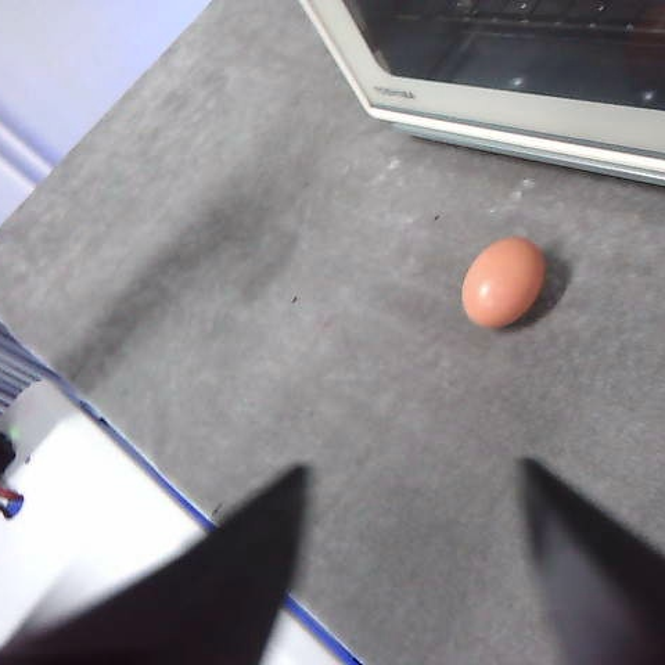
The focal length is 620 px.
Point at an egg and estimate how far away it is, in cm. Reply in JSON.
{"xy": [504, 277], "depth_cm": 35.0}
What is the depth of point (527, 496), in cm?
11.6
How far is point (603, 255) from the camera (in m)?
0.375
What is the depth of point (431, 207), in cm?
45.7
